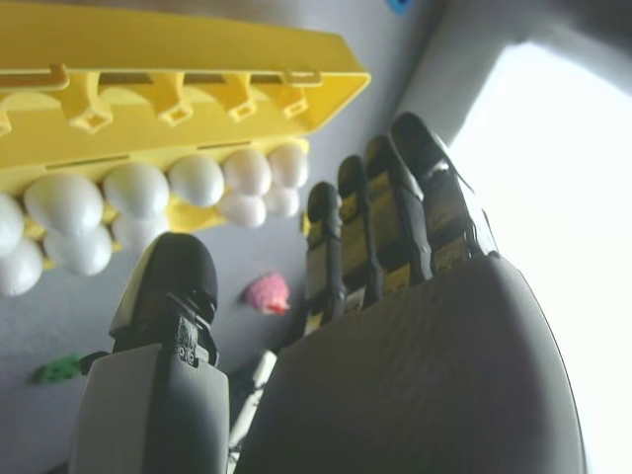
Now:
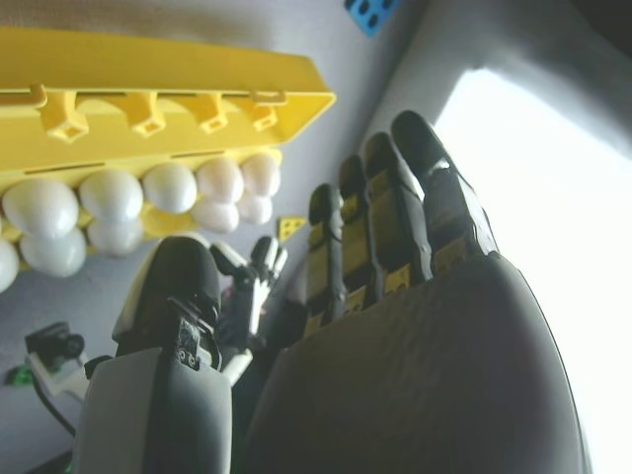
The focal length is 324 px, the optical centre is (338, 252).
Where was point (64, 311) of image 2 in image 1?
[92, 309]
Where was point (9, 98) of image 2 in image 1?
[26, 81]
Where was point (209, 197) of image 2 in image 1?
[236, 190]
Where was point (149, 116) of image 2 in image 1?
[176, 101]
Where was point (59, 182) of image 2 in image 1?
[83, 176]
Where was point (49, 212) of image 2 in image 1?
[74, 209]
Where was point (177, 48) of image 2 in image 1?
[204, 26]
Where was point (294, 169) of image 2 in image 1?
[320, 159]
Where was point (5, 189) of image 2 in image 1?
[26, 184]
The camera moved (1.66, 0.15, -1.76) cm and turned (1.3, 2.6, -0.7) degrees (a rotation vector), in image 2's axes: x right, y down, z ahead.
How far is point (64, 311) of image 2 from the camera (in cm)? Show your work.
In image 1: (92, 309)
Lens distortion: small
Without the rotation = (92, 309) rotated by (-1.3, -2.6, 0.7) degrees = (66, 316)
Parallax in y = 316 − 311 = 5 px, too small to triangulate
Depth by eye ≈ 32.5 cm
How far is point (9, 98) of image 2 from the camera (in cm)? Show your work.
In image 1: (26, 81)
Lens distortion: too large to triangulate
Depth by eye ≈ 13.2 cm
